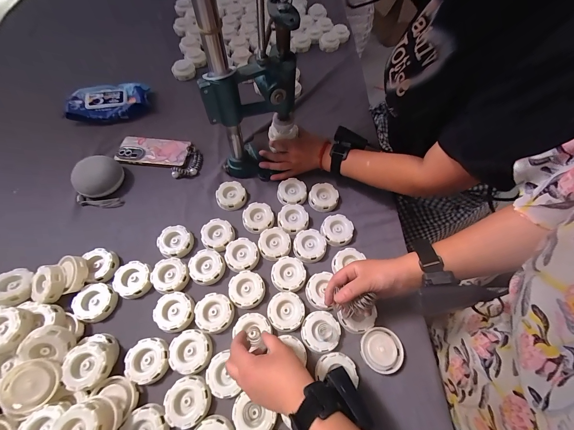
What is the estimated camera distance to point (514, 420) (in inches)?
11.66

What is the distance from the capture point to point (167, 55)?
119.4 cm

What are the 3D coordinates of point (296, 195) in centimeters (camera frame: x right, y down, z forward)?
(2.1, -4.1, 54.9)

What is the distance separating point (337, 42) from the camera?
0.82 m

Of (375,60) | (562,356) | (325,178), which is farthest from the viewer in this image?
(375,60)

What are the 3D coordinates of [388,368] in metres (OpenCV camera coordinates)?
(0.159, 0.240, 0.405)

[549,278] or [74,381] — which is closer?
[549,278]

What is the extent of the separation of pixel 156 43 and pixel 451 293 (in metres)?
1.36

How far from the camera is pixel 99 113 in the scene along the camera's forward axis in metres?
0.65

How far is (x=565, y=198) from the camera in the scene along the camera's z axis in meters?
0.27

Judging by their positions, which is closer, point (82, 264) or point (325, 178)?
point (82, 264)

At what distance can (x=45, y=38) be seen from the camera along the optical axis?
39.91 inches

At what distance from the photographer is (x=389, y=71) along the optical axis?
486 millimetres

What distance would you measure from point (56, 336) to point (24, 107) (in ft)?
3.66

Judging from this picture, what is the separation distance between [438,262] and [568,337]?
15.2cm

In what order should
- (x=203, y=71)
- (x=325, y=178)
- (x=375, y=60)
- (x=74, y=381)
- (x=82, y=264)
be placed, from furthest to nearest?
(x=375, y=60), (x=203, y=71), (x=325, y=178), (x=82, y=264), (x=74, y=381)

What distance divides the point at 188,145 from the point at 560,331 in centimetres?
66.4

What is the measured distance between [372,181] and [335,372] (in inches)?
13.48

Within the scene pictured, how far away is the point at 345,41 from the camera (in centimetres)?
84.4

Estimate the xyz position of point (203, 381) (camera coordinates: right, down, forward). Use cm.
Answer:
(-12.7, 25.5, 39.6)

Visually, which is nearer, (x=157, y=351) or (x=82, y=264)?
(x=157, y=351)

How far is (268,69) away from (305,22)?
1.968ft

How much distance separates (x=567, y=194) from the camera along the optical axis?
0.871ft
